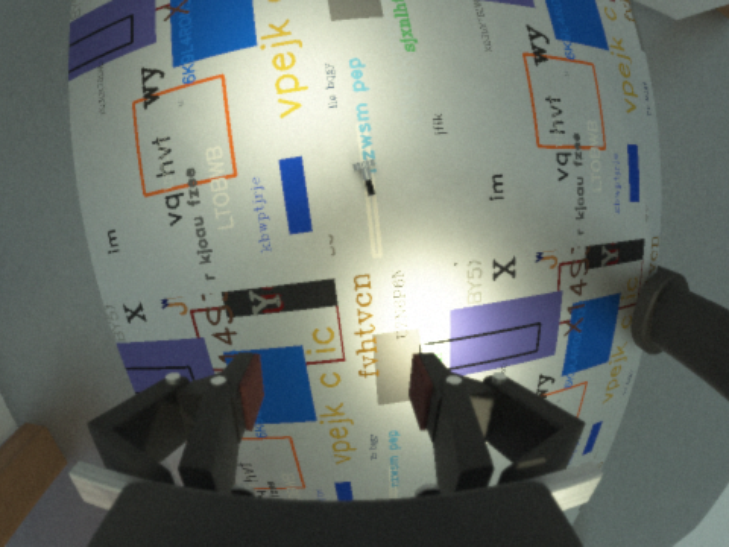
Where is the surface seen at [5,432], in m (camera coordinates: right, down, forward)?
(-1.664, 0.770, 0.845)

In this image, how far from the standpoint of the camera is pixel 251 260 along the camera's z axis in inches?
9.19

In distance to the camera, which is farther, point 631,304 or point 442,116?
point 631,304

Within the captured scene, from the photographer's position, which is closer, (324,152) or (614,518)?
(324,152)

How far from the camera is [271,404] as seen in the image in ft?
0.875

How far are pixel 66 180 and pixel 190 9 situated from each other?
0.930m

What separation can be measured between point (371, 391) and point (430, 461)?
11.0 centimetres

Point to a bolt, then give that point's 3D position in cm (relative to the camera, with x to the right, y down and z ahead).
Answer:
(366, 175), at (0.2, -6.3, 21.5)

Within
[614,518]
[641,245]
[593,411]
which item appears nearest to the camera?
[641,245]

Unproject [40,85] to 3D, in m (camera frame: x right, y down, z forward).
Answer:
(-1.003, -0.608, 0.617)

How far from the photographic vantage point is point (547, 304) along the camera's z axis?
26.3 cm

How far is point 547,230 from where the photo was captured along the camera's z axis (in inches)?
9.68

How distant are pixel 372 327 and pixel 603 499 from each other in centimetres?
214.9

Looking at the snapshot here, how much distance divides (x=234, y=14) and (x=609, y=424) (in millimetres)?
551

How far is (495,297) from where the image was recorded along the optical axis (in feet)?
0.842

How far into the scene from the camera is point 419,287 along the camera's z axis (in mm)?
249

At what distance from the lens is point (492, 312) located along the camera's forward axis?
0.260m

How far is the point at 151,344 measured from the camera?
244mm
